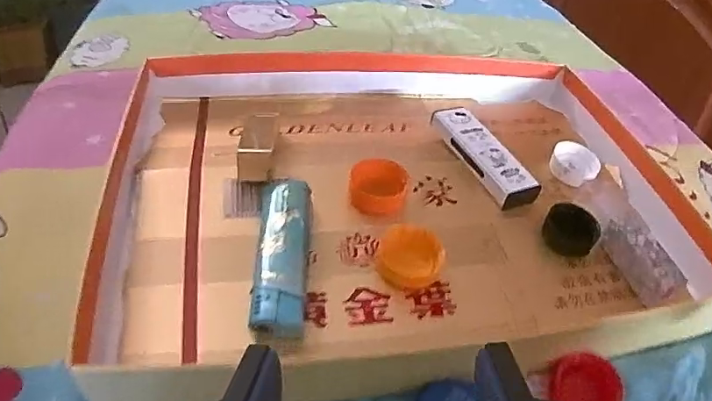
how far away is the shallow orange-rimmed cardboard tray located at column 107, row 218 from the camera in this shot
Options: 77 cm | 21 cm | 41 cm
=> 21 cm
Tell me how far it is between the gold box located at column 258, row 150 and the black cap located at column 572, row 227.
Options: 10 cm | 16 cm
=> 16 cm
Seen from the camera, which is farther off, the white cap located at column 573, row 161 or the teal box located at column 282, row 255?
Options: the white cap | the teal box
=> the white cap
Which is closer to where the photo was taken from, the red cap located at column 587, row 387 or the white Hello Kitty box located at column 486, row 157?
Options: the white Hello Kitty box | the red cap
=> the red cap
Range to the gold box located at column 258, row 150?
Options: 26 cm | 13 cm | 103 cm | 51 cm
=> 26 cm
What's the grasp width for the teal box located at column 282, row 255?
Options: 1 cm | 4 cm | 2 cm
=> 2 cm
